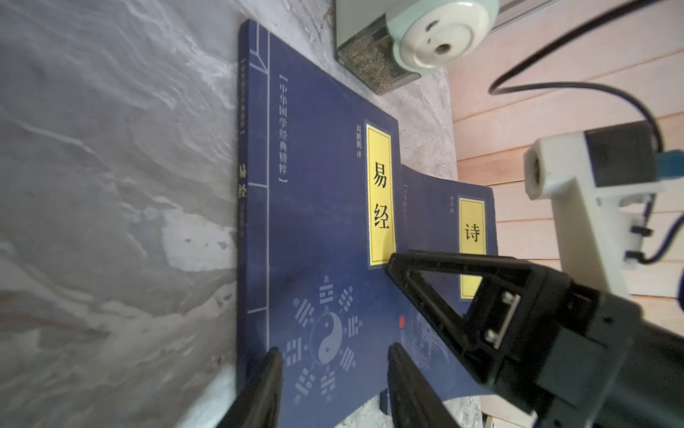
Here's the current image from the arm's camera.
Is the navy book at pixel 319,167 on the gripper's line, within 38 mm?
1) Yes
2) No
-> 2) No
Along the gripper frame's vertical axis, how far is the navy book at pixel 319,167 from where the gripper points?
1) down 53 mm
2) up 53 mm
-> 2) up 53 mm
